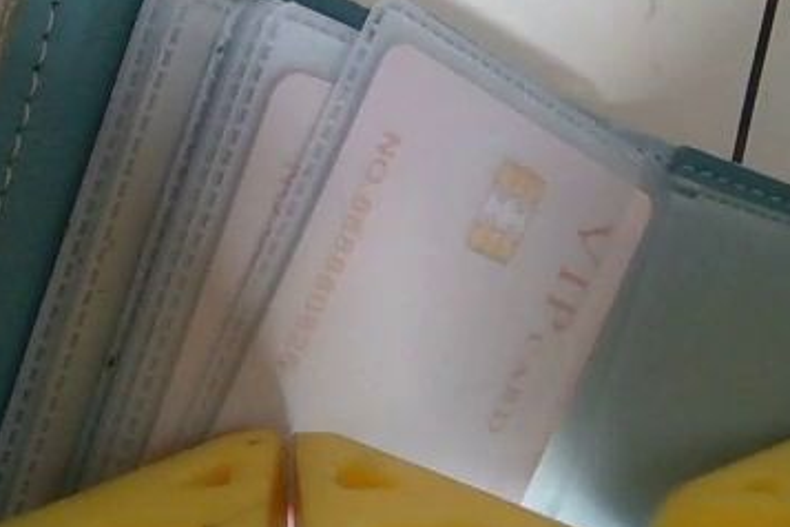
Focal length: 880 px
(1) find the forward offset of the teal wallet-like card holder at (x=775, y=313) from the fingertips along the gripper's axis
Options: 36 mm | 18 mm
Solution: 36 mm
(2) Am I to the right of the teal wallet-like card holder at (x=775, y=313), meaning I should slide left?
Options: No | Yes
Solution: No
